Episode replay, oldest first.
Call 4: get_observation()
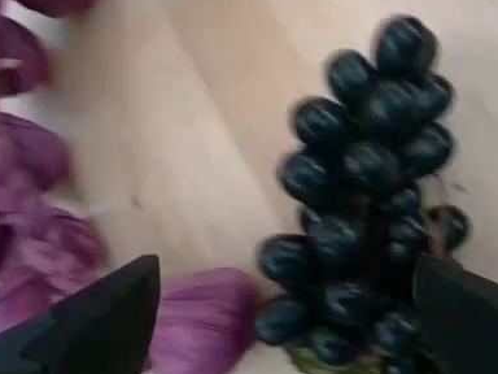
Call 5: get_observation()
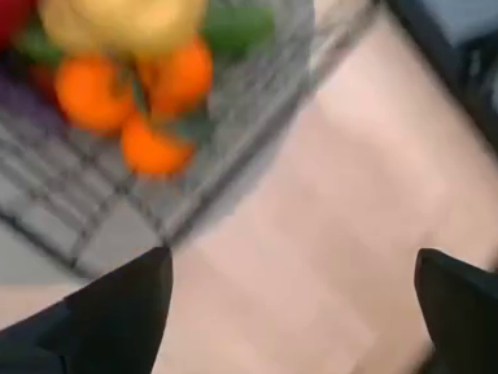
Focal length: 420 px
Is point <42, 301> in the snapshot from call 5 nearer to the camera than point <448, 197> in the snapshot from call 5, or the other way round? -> point <42, 301> in the snapshot from call 5
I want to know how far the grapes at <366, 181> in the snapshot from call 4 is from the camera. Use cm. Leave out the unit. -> 12
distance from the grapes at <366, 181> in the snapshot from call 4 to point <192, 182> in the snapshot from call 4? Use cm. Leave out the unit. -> 11
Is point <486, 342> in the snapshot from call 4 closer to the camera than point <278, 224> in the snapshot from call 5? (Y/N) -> Y
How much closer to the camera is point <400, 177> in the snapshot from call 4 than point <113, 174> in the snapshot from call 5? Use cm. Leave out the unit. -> 17
